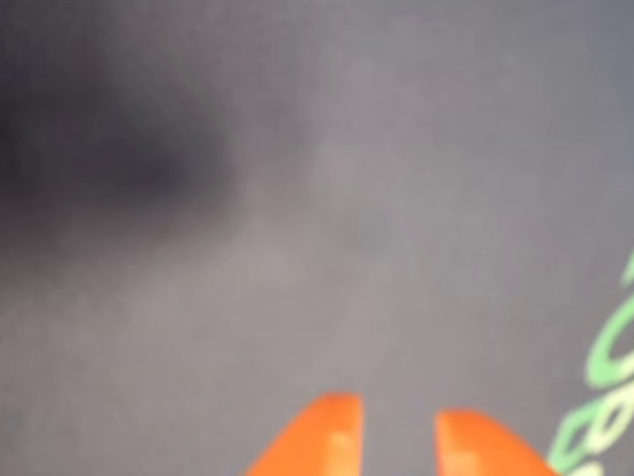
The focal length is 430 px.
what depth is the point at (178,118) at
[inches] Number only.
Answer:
4.7
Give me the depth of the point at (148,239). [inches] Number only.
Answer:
5.1
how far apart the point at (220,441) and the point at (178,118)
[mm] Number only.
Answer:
125
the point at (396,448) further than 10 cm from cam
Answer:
yes
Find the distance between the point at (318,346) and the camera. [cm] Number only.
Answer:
17.4
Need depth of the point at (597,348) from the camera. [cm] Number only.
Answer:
26.8
